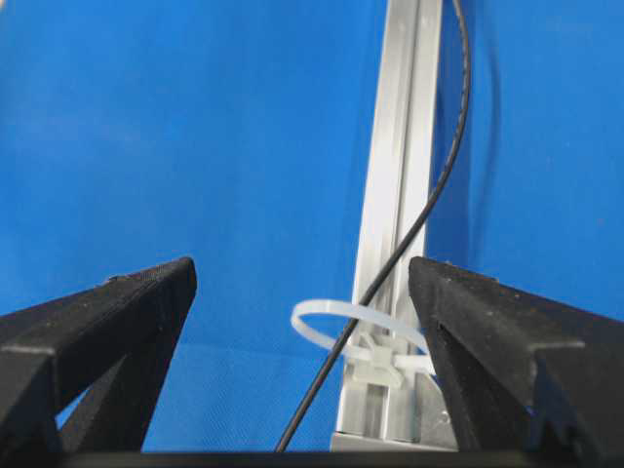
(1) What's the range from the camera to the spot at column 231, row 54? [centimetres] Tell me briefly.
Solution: Close to 37.1 centimetres.
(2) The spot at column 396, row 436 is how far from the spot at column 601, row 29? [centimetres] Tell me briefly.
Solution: 26.5 centimetres
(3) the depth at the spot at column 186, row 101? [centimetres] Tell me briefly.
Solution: Approximately 35.7 centimetres.
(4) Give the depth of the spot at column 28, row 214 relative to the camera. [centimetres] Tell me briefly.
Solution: It's roughly 33.0 centimetres from the lens.
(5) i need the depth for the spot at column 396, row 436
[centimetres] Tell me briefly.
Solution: Looks like 23.9 centimetres.
